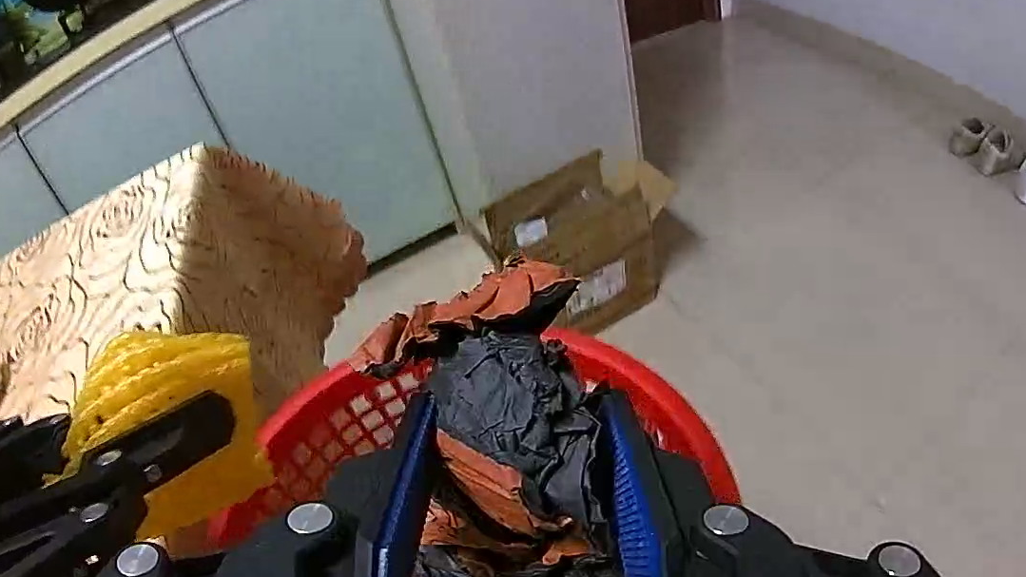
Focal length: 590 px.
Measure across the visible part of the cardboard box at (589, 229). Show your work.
Physical span ≈ 29.2 cm
Endpoints: (558, 170), (632, 310)
Span in pixels = √((632 − 558)² + (310 − 170)²) = 158 px
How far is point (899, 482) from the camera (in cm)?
73.6
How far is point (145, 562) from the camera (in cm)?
6.0
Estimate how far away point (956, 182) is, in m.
1.16
